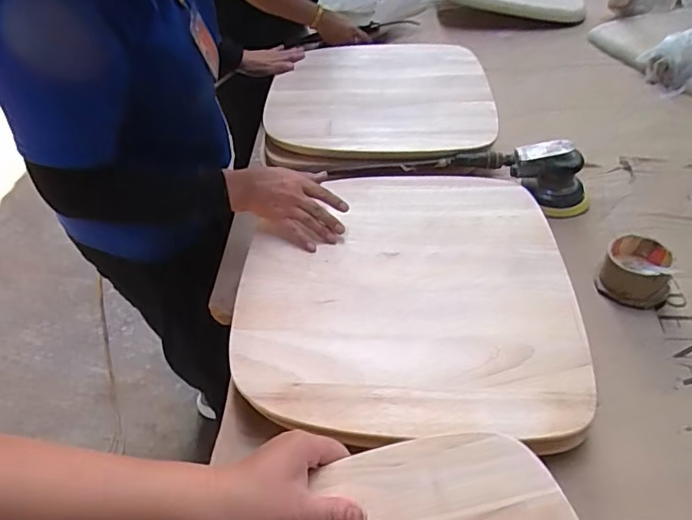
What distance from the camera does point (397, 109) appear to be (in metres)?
0.953

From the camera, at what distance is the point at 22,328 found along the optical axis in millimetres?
1778

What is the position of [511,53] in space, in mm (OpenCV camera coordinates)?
(399, -500, 1288)

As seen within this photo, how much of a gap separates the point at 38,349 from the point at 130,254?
1.066 m

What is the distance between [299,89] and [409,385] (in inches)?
26.45

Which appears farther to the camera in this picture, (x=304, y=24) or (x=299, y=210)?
(x=304, y=24)

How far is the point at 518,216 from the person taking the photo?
761 mm

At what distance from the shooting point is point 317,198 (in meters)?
0.725

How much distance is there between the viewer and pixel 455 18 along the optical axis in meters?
1.360

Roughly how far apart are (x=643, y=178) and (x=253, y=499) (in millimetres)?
816

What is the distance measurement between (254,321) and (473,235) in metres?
0.322

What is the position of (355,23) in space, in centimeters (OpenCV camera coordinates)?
(2.3, -59.5, 133.9)

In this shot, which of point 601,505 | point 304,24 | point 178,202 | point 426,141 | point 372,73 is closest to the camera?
point 601,505

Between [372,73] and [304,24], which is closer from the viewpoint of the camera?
[372,73]

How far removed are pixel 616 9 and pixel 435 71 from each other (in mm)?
680

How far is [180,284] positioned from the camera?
921mm

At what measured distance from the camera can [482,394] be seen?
55.7cm

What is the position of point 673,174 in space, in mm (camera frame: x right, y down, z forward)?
(548, -143, 892)

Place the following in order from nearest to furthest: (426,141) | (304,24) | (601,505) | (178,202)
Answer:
(601,505), (178,202), (426,141), (304,24)

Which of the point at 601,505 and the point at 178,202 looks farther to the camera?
the point at 178,202

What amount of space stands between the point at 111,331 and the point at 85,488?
1.521 meters

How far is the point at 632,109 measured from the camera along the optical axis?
41.31 inches

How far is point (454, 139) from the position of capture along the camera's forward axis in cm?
86.9
